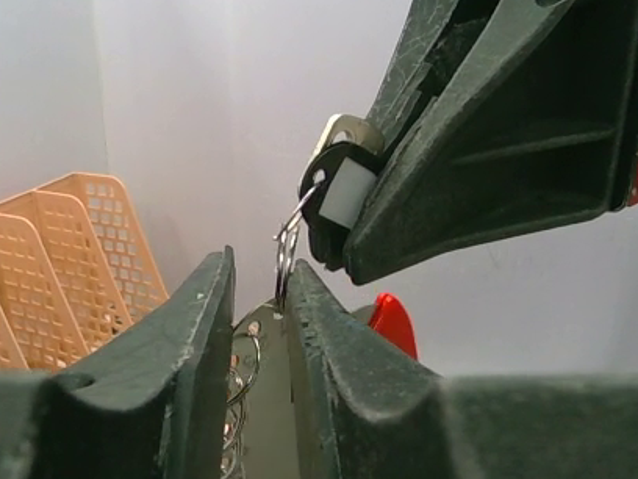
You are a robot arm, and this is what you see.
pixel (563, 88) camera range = 166mm
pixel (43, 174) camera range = 828mm
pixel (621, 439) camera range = 34mm
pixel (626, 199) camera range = 173mm
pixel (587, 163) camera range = 171mm
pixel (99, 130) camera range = 912mm
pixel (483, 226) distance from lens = 163mm
